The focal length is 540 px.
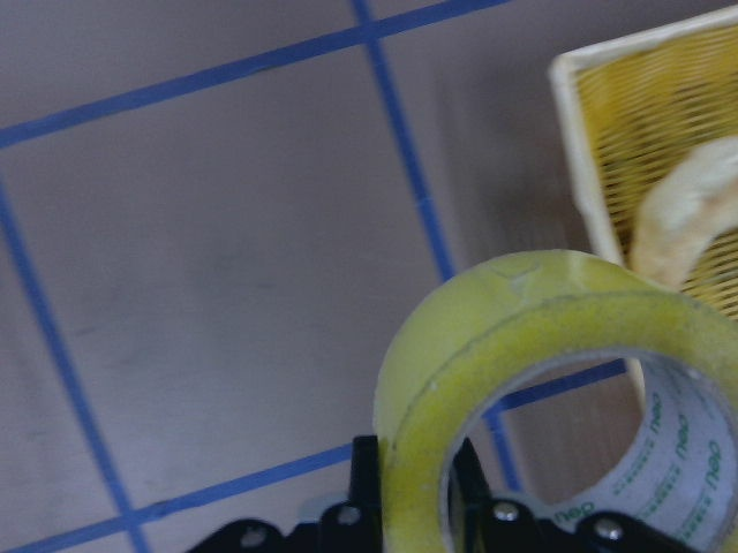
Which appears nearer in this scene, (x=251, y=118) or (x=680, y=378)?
(x=680, y=378)

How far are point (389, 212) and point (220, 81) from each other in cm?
12.3

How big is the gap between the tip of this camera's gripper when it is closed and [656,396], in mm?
85

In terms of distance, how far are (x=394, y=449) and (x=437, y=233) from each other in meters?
0.206

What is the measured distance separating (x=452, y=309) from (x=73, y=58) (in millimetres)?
280

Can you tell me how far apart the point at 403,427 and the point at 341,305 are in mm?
196

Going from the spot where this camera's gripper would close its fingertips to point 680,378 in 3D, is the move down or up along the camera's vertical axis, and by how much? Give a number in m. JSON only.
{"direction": "up", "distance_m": 0.031}

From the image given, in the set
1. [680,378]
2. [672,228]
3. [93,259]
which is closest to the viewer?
[680,378]

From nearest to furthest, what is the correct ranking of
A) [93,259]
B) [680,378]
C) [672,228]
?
[680,378]
[672,228]
[93,259]

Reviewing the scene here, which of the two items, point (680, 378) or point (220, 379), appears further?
point (220, 379)

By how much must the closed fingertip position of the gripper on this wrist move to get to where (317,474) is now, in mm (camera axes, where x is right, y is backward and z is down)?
(-45, -174, 65)

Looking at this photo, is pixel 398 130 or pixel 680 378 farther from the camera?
pixel 398 130

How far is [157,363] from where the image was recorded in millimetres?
321

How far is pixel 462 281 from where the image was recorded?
15.2cm

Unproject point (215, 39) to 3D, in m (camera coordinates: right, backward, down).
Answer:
(-0.088, -0.303, -0.136)

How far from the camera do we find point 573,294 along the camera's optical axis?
123 mm

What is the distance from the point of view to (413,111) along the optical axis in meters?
0.314

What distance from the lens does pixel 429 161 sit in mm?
318

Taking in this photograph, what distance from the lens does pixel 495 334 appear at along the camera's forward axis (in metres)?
0.123

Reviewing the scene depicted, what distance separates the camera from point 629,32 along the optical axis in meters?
0.317

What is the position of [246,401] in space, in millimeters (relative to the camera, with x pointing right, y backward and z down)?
(-76, -327, 75)

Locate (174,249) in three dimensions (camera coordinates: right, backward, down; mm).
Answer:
(-115, -314, -17)

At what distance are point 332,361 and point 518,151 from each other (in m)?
0.169

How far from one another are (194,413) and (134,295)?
3.12 inches

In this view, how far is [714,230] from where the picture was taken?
296 mm

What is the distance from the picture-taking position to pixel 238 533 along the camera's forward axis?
0.105m

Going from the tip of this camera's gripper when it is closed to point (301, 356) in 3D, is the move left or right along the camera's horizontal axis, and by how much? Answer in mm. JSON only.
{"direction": "left", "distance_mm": 54}
